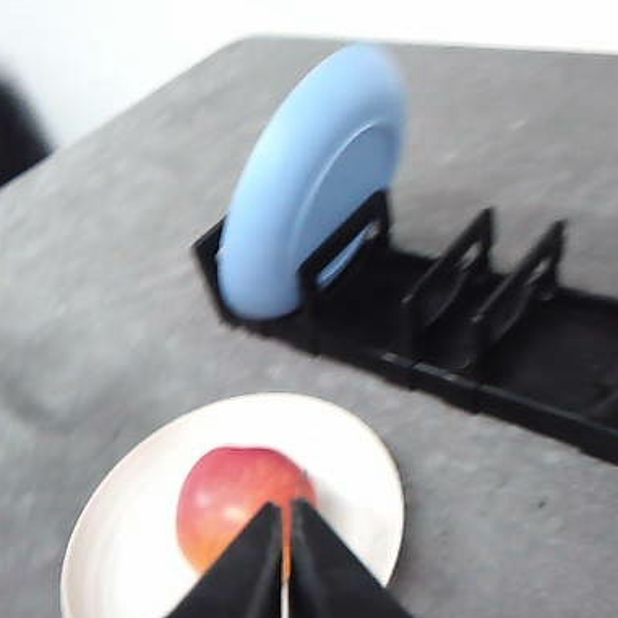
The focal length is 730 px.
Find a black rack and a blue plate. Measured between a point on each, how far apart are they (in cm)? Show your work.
Black rack: at (545, 356), depth: about 47.6 cm
Blue plate: at (328, 148), depth: about 44.9 cm
Difference across the image: about 19.1 cm
Depth difference = 47.6 - 44.9 = 2.7 cm
Total distance = sqrt(difference across the image^2 + depth difference^2) = sqrt(19.1^2 + 2.7^2) = 19.3 cm
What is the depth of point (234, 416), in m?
0.496
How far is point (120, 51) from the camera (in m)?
1.327
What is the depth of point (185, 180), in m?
0.809
